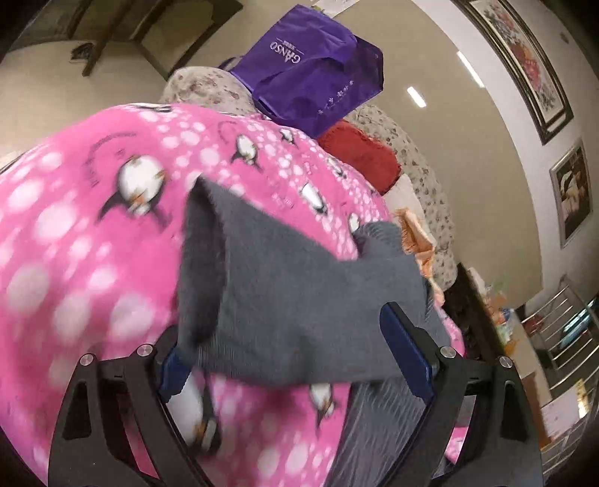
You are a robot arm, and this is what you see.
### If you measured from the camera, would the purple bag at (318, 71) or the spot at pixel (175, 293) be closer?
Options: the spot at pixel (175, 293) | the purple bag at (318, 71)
the spot at pixel (175, 293)

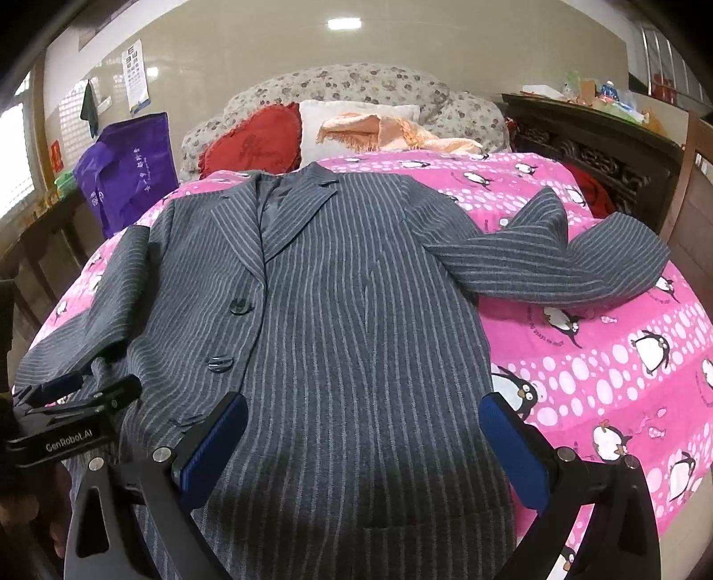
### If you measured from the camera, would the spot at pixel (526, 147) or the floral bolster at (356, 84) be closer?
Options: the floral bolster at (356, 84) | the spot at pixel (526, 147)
the floral bolster at (356, 84)

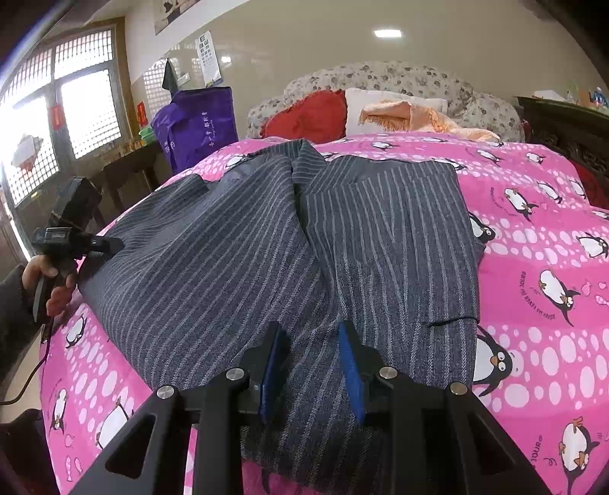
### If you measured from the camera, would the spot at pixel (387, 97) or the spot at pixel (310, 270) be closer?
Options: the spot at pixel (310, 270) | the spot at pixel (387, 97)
the spot at pixel (310, 270)

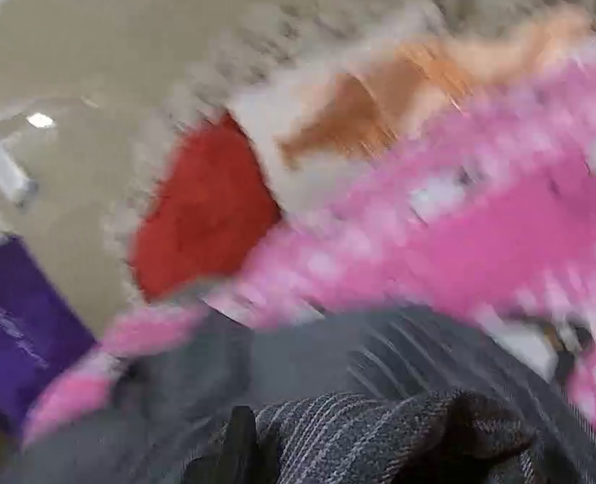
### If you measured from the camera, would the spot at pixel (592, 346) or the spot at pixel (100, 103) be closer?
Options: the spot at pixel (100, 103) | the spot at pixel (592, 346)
the spot at pixel (592, 346)

